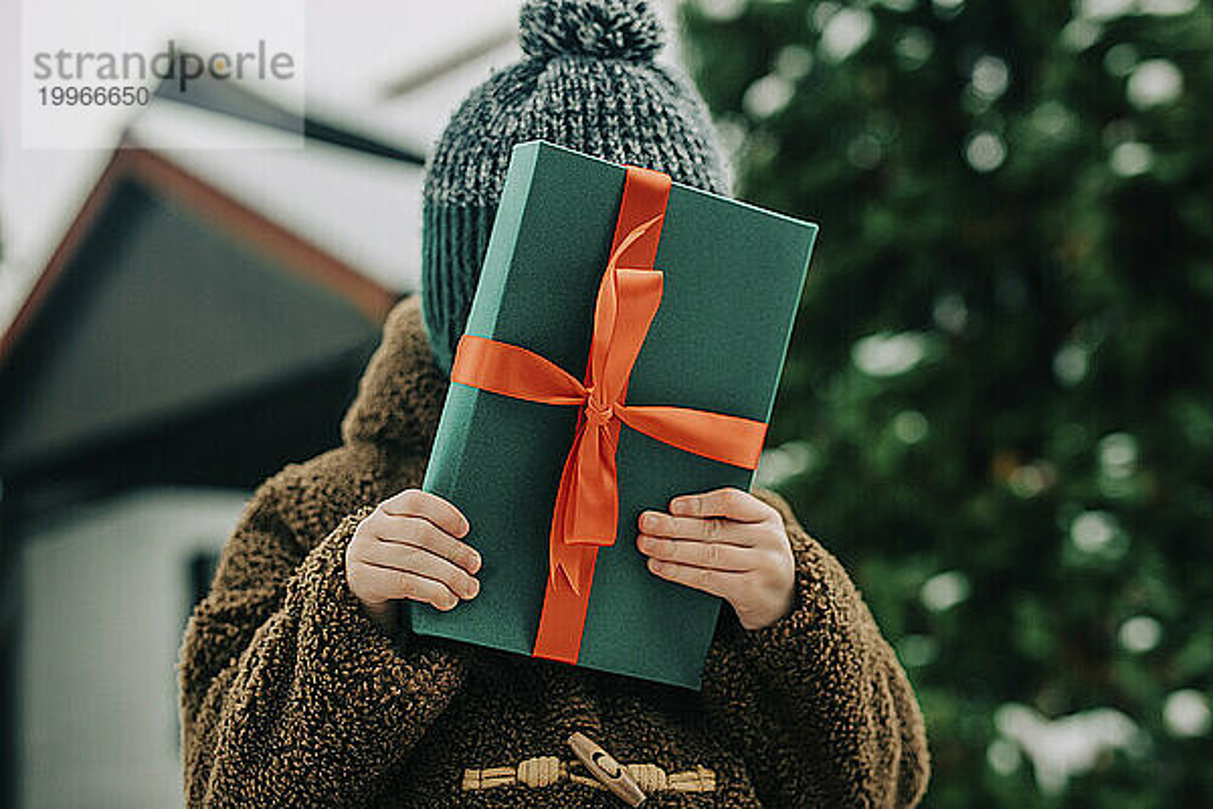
The depth at the surface at 621,654 is 40.2 in.
The estimated distance from the green gift box near 668,369 to the surface at 498,417 is 4.2 in.
The depth at the green gift box near 668,369 is 40.0 in.
As the crow flies, the surface at 621,654 to the surface at 391,682 is 5.3 in.
The surface at 391,682 is at a depth of 39.2 in.
The surface at 506,547 lies at roughly 39.2 in from the camera.
